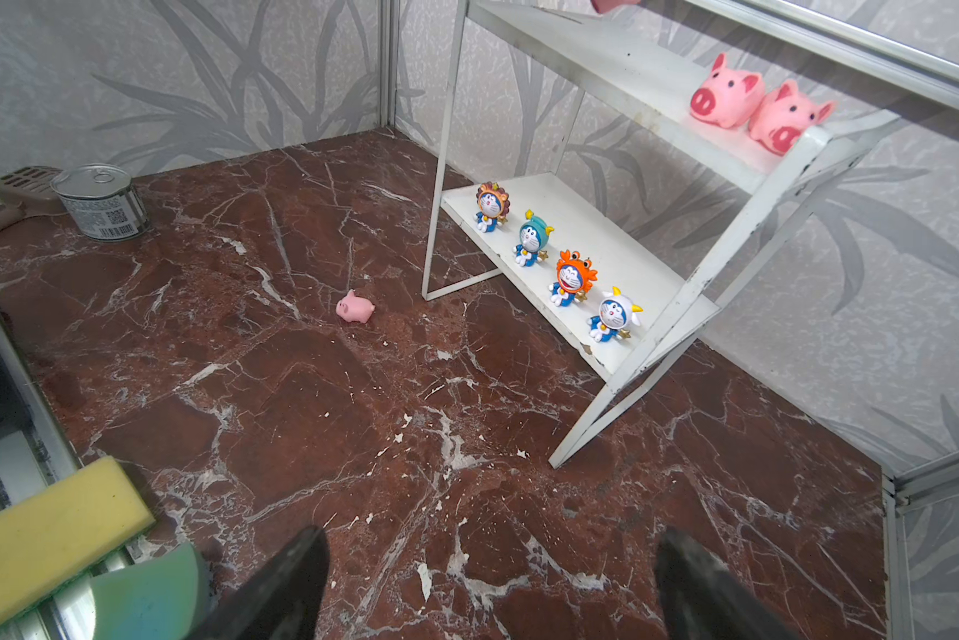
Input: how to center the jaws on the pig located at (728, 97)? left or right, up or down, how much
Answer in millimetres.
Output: The move is 146 mm to the right and 105 mm up.
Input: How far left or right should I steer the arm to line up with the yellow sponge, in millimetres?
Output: 323 mm to the left, approximately.
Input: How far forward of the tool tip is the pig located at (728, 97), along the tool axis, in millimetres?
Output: Around 191 mm forward.
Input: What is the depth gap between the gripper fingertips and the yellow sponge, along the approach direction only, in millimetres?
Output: That'd be 132 mm.
